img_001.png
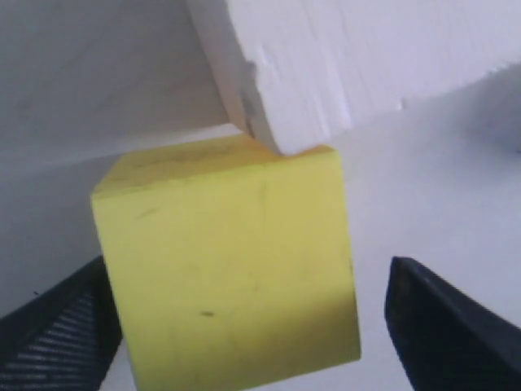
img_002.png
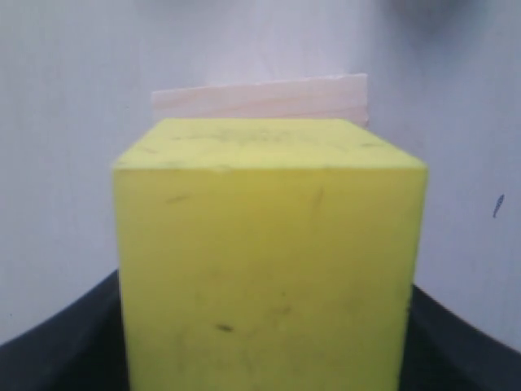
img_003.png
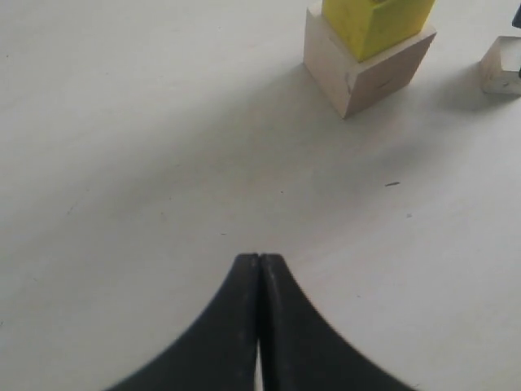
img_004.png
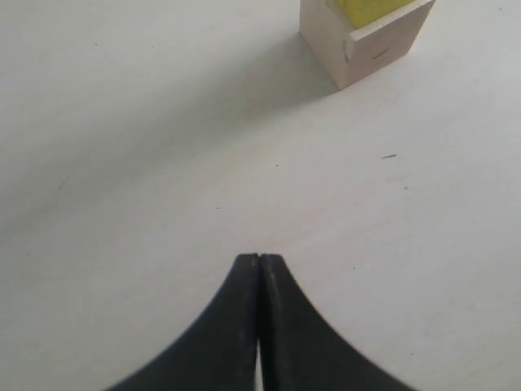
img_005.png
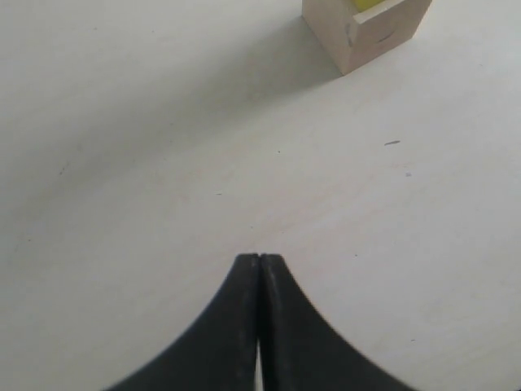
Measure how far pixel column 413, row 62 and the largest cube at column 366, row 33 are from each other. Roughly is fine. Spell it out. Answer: eighty millimetres
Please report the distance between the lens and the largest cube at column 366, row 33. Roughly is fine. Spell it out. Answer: three hundred thirty millimetres
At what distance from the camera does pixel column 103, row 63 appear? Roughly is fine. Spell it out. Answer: four hundred four millimetres
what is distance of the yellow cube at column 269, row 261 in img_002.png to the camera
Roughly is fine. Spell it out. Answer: seventy-one millimetres
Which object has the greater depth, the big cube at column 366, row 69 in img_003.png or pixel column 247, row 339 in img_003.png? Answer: the big cube at column 366, row 69 in img_003.png
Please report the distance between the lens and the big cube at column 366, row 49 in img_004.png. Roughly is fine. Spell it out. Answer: three hundred forty-one millimetres
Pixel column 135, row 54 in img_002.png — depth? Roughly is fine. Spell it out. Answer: two hundred twenty-four millimetres
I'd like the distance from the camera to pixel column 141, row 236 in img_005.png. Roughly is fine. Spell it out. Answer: three hundred fifty-six millimetres
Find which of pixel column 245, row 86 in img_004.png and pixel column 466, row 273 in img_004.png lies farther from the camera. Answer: pixel column 245, row 86 in img_004.png
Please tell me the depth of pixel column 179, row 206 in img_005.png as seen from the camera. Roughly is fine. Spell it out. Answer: three hundred sixty-one millimetres
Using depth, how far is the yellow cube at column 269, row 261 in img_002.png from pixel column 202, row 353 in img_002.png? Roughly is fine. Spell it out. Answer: nineteen millimetres
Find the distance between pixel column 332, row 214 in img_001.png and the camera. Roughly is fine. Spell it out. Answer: ninety-eight millimetres
